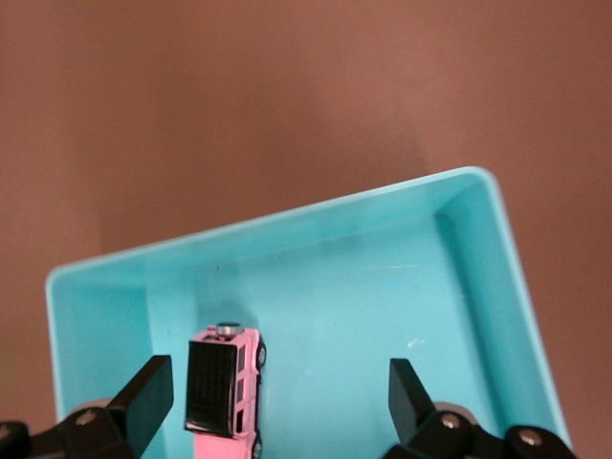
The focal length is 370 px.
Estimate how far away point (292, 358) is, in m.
0.323
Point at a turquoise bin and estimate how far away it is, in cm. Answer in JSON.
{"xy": [351, 282], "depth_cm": 31.9}
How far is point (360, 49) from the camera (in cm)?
34.5
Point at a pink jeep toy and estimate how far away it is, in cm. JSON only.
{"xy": [228, 351], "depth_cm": 28.0}
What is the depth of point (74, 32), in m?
0.427
